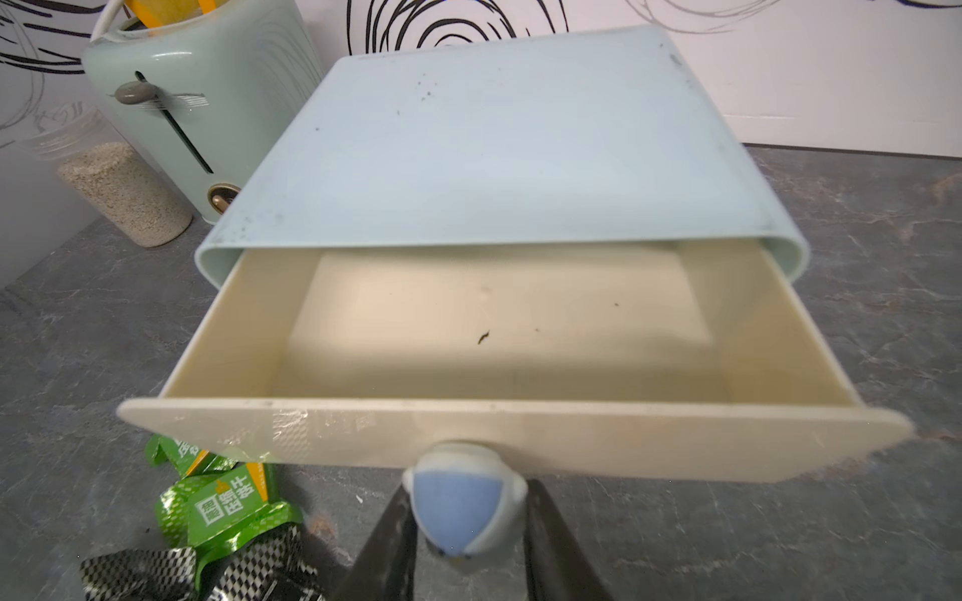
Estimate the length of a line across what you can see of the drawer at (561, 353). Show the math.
Physical size ≈ 17.3 cm
Edges: (191, 341), (837, 363)
Size in pixels = √((837 − 191)² + (363 − 341)²) = 646 px
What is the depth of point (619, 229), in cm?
8.8
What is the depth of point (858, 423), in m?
0.066
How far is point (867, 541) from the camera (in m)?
0.169
